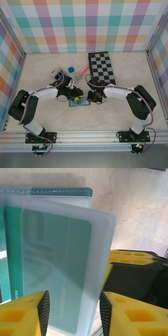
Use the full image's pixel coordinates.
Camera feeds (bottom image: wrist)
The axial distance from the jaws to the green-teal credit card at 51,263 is 0.5 inches.
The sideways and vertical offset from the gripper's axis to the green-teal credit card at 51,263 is 0.5 inches left and 0.7 inches up.
